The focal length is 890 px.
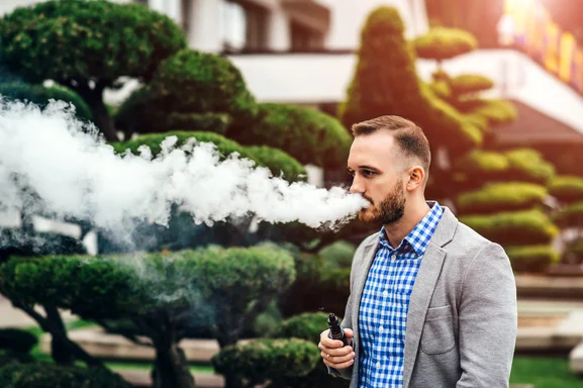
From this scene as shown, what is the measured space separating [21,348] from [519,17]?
18247mm

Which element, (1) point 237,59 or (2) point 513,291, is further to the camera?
(1) point 237,59

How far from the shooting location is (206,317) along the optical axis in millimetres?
5754

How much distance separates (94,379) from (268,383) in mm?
1449

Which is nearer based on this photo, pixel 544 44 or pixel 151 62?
pixel 151 62

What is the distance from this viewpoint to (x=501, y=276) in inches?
104

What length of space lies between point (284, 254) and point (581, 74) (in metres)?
28.3

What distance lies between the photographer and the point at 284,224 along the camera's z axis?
591 cm

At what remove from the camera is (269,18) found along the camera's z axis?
22795 millimetres

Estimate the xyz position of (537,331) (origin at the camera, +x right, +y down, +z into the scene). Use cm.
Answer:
(297, 167, 1079)

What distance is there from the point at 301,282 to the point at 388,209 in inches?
162

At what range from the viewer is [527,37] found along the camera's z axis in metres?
23.0

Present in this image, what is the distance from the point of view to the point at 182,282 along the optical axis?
5.32m

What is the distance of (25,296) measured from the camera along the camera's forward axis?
5373 mm

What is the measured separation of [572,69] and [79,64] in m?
26.0

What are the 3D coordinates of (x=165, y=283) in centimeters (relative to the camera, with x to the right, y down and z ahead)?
(-75, 53, 529)

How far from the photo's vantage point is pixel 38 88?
5969 millimetres

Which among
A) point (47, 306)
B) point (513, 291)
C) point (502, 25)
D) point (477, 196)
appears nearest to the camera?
point (513, 291)

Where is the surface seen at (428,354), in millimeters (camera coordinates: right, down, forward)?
(416, 485, 2697)

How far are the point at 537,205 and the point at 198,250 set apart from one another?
14.9 metres

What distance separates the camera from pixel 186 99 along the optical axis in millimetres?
6353

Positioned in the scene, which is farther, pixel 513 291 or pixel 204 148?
pixel 204 148

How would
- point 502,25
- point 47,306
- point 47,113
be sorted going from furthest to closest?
point 502,25, point 47,306, point 47,113
